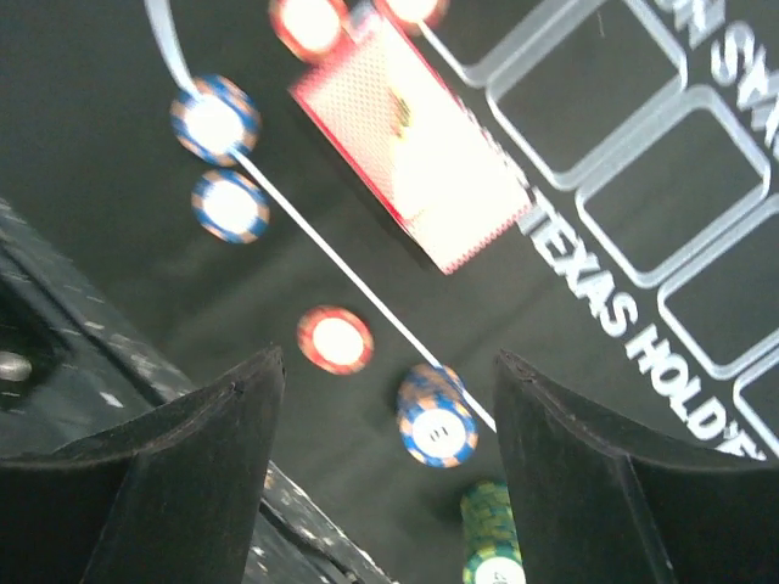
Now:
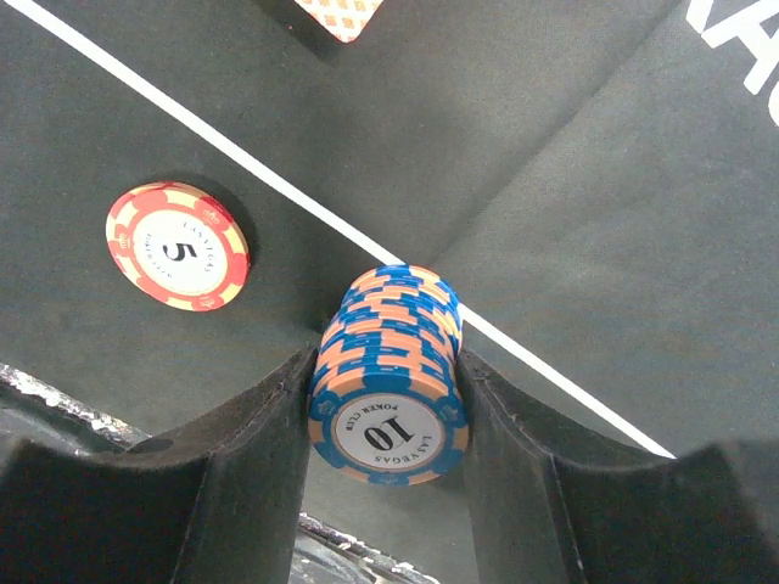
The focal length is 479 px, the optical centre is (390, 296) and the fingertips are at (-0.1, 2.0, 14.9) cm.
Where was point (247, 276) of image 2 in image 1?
[370, 359]
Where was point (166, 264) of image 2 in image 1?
[328, 346]
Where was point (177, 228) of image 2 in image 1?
[340, 329]
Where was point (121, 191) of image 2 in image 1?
[312, 305]
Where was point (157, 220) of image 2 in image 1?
[328, 323]
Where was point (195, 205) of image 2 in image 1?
[353, 320]
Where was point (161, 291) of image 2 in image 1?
[322, 361]
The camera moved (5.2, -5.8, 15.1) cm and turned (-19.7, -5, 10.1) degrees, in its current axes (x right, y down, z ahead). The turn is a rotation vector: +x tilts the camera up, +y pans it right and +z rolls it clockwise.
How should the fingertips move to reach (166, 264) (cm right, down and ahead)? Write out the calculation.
Same point in image 1: (328, 346)
Lens distortion: small
Without the rotation = (328, 346) rotated by (19.7, 5, -10.1) degrees = (365, 187)
Parallax in x = 365 - 166 = 199 px
Pixels from centre = 365 - 390 = -25 px
Depth = (focal length · move right - pixels from centre · move ahead) / parallax = (479 · 5.2 - (-25) · 15.1) / 199 = (2490.8 - (-377.5)) / 199 = 2868.3 / 199 = 14.4 cm
Right of the camera = (x - centre x) · depth / focal length = (166 - 390) · 14.4 / 479 = -6.7 cm
Down from the camera = (y - centre y) · depth / focal length = (264 - 296) · 14.4 / 479 = -1.0 cm
From the fingertips = (right, down, depth) - fingertips = (-6.7, -1.0, 14.4) - (-0.1, 2.0, 14.9) = (-6.6, -3.0, -0.5) cm
Would closing now pinch that exact spot? no
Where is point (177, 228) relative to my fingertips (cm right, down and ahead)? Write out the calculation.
Same point in image 1: (340, 329)
Lens distortion: small
Without the rotation = (340, 329) rotated by (19.7, 5, -10.1) degrees = (373, 167)
Parallax in x = 373 - 177 = 196 px
Pixels from centre = 373 - 390 = -17 px
Depth = (focal length · move right - pixels from centre · move ahead) / parallax = (479 · 5.2 - (-17) · 15.1) / 196 = (2490.8 - (-256.7)) / 196 = 2747.5 / 196 = 14.0 cm
Right of the camera = (x - centre x) · depth / focal length = (177 - 390) · 14.0 / 479 = -6.2 cm
Down from the camera = (y - centre y) · depth / focal length = (228 - 296) · 14.0 / 479 = -2.0 cm
From the fingertips = (right, down, depth) - fingertips = (-6.2, -2.0, 14.0) - (-0.1, 2.0, 14.9) = (-6.1, -4.0, -0.9) cm
Would closing now pinch that exact spot? no
